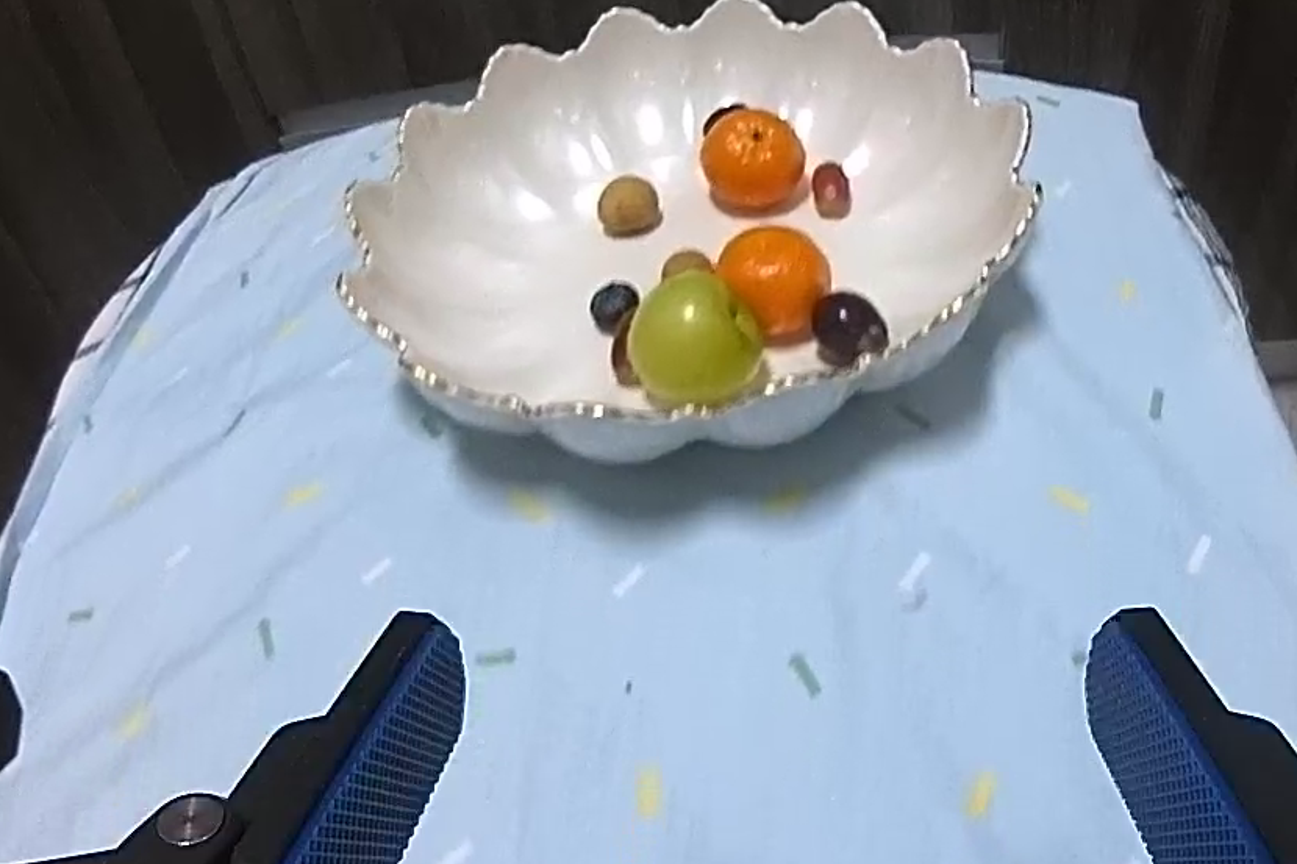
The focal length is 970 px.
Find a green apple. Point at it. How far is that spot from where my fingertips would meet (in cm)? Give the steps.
Where the fingertips would meet: pixel (781, 627), depth ≈ 12.9 cm
Green apple: pixel (694, 338), depth ≈ 33.5 cm
Ahead = object depth − fingertip depth = 33.5 − 12.9 = 20.6 cm
Right of the fingertips ≈ -2.8 cm
Down from the fingertips ≈ -4.4 cm
Straight-line distance = √(ahead² + right² + down²) = √(20.6² + (-2.8)² + (-4.4)²) = 21.2 cm
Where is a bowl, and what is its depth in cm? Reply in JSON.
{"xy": [486, 253], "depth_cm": 43.1}
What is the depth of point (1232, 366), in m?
0.35
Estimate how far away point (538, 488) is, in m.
0.35
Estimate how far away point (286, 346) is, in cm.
41.8
